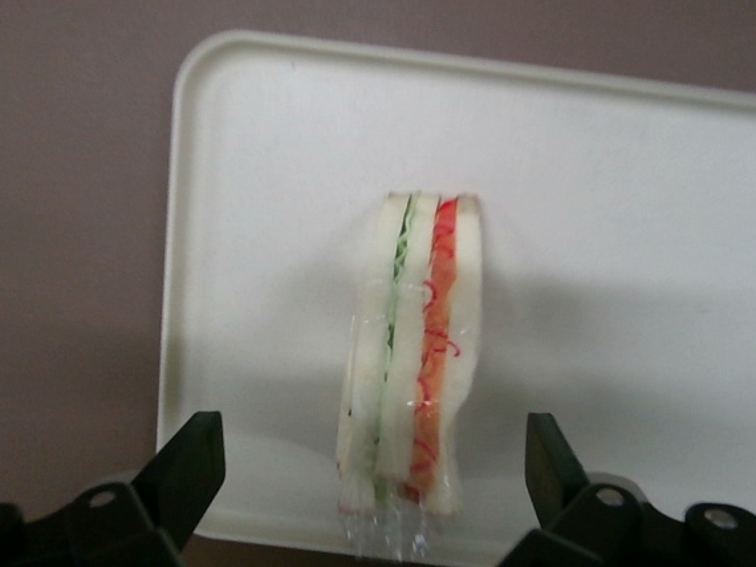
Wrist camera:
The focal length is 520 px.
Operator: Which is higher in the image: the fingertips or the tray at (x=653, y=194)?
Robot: The tray at (x=653, y=194)
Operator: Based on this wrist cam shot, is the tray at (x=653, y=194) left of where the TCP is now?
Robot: No
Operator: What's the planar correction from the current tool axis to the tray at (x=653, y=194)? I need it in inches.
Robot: Right: 5.2 in / up: 2.6 in
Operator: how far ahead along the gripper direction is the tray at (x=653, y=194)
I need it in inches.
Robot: About 4.3 in
